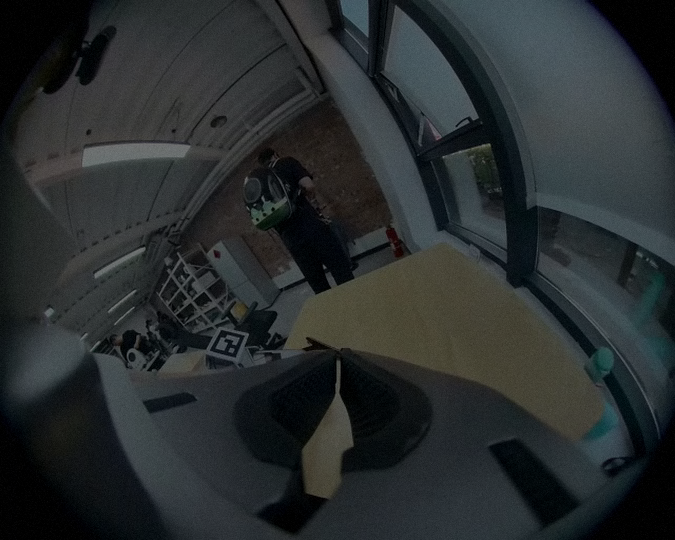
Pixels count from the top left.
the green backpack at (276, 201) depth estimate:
0.98 meters
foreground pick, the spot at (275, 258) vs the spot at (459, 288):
the spot at (459, 288)
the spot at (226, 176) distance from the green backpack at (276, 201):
2.48 meters
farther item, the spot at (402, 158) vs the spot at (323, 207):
the spot at (323, 207)
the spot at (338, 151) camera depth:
2.10 meters
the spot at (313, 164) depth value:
2.21 meters
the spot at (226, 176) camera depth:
2.34 meters
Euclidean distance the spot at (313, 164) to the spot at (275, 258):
1.87 meters
